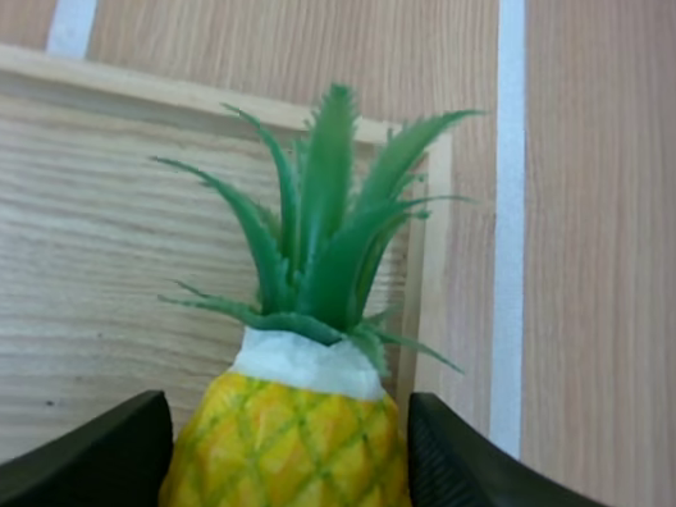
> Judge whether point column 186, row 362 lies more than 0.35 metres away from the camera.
no
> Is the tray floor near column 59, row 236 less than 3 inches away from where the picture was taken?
no
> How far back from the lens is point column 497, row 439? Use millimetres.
170 millimetres or so.
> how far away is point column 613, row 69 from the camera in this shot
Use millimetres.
Point column 613, row 69 sits about 217 millimetres away.
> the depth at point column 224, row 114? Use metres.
Close to 0.15 metres.
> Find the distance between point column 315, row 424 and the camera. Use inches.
4 inches or so.
